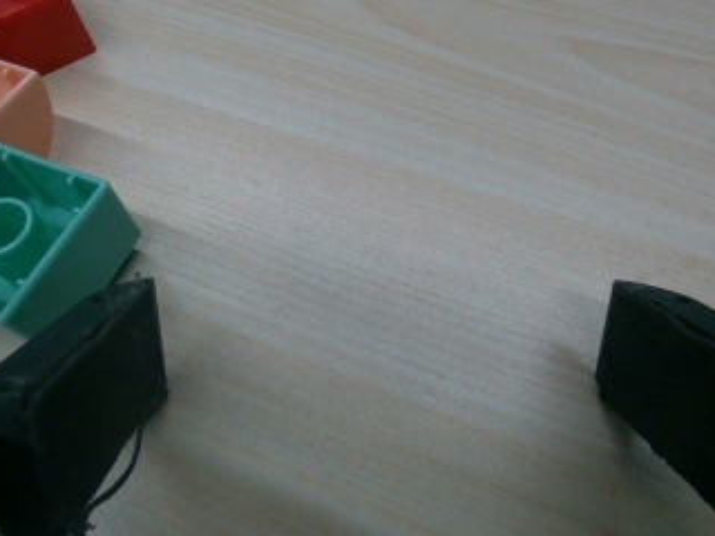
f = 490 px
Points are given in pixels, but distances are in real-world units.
Let me check the distance from the spot at pixel (77, 262) to the spot at pixel (698, 316). A rough figure will do. 0.10 meters
Depth ordering question: the mint-green brick at (7, 235) in front of the spot at pixel (698, 316) relative to the camera? Answer yes or no. No
Tell me which of the spot at pixel (405, 436) and the spot at pixel (702, 436) is more distant from the lens. The spot at pixel (405, 436)
For this photo, is the spot at pixel (204, 177) or the spot at pixel (262, 510) closer to the camera? The spot at pixel (262, 510)
Can you tell how far the spot at pixel (470, 233) is from the camera? A rough figure will do. 0.12 meters
For this image, is the spot at pixel (77, 262) less than 0.2 meters away from the camera? Answer yes or no. Yes
